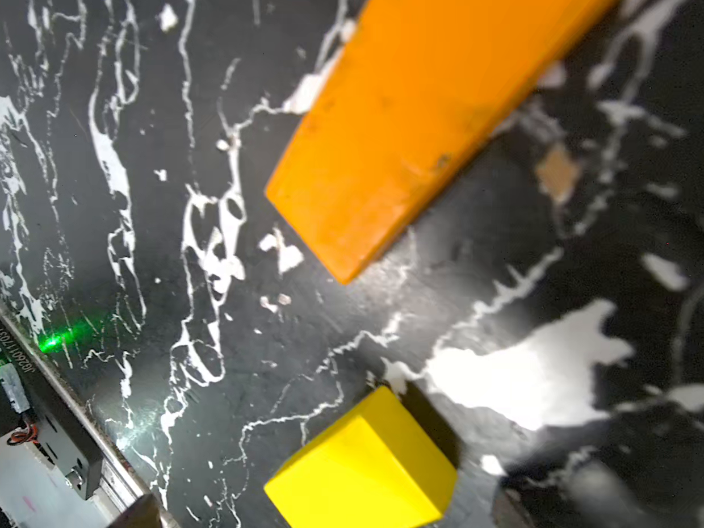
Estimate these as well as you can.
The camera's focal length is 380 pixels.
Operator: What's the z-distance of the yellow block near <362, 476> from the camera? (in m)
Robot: Somewhere near 0.099 m.
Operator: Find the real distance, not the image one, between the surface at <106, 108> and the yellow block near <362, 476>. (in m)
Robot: Best guess: 0.141 m.
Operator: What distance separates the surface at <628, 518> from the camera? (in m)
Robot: It's about 0.082 m away.
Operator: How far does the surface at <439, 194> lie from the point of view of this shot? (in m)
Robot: About 0.084 m.
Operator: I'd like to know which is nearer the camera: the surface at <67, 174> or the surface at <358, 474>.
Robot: The surface at <358, 474> is closer.
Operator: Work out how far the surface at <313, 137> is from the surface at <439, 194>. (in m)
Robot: I'd say 0.029 m.
